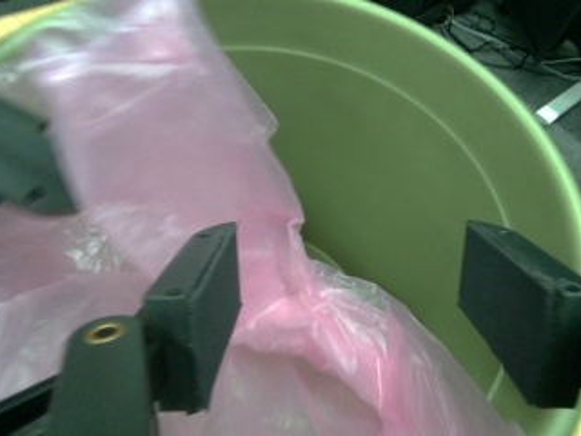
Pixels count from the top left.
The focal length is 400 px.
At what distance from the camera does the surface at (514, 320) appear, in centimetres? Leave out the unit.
7.7
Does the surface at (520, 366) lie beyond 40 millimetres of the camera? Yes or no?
yes
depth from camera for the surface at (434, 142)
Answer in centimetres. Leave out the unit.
19.2
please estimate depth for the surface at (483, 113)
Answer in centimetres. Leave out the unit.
16.6
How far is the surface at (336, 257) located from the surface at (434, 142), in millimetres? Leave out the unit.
118
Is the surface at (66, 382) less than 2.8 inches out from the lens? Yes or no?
yes
